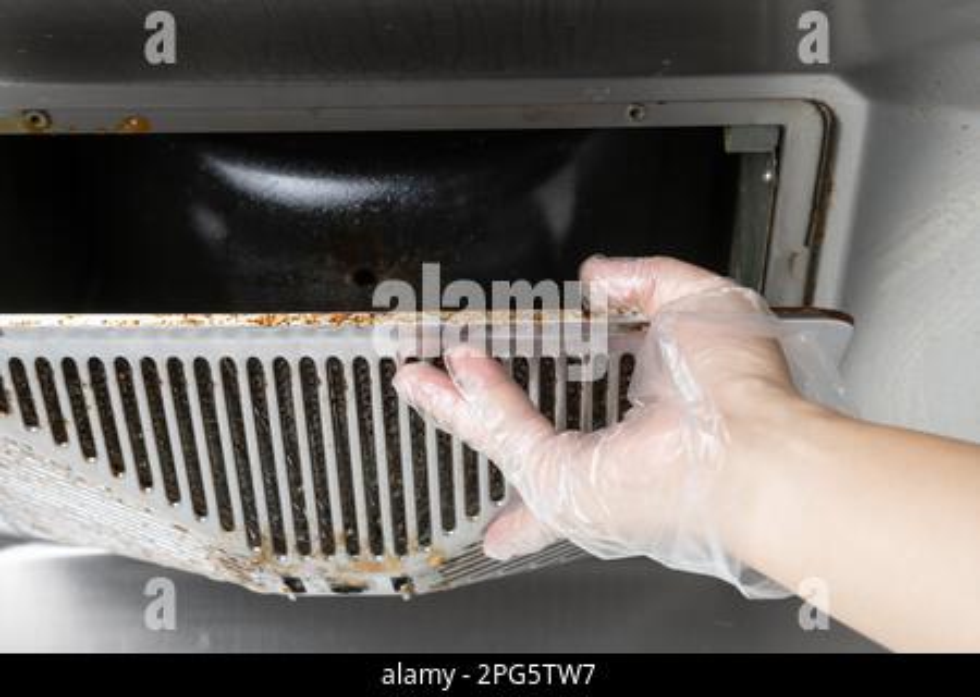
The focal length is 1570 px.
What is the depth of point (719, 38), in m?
0.745
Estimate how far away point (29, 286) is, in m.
0.879
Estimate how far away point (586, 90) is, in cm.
77.1
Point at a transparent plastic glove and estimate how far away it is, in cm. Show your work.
Location: (656, 441)
Endpoints: (504, 471), (826, 367)
Span in pixels = sqrt((826 - 504)^2 + (471 - 367)^2) = 338 px
Actual span: about 15.0 cm
Distance = focal length * actual span / span in pixels = 1570 * 15.0 / 338 = 69.7 cm
